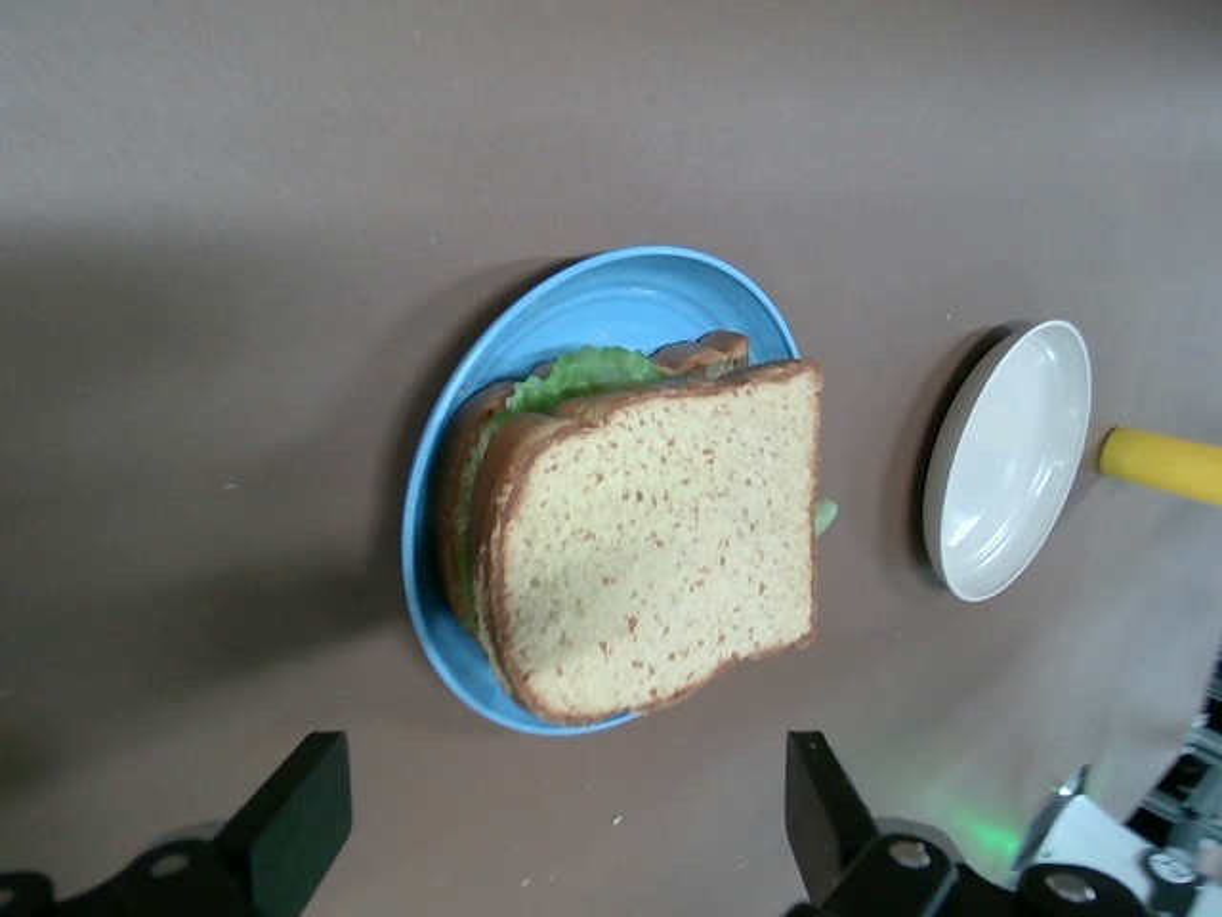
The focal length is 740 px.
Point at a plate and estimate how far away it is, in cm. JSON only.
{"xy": [1012, 438], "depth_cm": 53.5}
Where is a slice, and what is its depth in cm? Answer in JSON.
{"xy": [642, 520], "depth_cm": 24.4}
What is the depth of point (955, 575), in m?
0.517
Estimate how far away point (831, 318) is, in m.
0.375
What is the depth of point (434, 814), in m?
0.304
